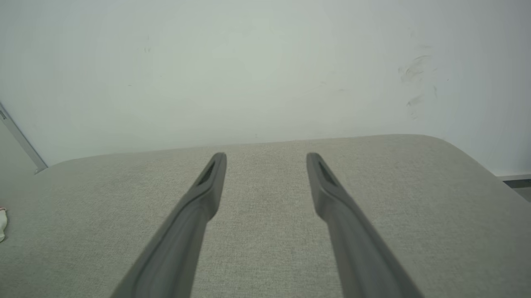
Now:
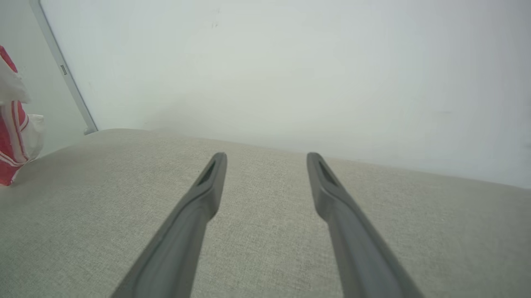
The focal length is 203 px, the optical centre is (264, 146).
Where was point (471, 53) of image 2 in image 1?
[350, 43]
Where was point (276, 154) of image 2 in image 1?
[221, 148]
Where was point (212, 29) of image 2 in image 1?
[145, 53]
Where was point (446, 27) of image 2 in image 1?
[327, 26]
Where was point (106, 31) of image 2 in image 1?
[42, 69]
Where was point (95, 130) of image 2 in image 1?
[45, 167]
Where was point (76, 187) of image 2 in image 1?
[43, 211]
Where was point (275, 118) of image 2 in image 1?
[219, 120]
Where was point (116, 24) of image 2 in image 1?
[51, 62]
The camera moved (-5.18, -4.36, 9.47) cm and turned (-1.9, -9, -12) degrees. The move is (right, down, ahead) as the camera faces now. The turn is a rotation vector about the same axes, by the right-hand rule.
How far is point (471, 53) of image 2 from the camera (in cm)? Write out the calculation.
Same point in image 1: (350, 43)
Lens distortion: too large to triangulate
Depth ~ 38.0 cm
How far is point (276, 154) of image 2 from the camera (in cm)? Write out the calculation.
Same point in image 1: (221, 148)
Lens distortion: small
Without the rotation = (221, 148) rotated by (1.9, 9, 12) degrees = (254, 136)
Shift in x = 254 - 276 = -22 px
Pixels from centre = 254 - 264 = -10 px
Depth = (focal length * move right - pixels from centre * move ahead) / shift = (203 * (-5.18) - (-10) * 9.47) / (-22) = (-1051.54 - (-94.7)) / (-22) = -956.84 / (-22) = 43.5 cm
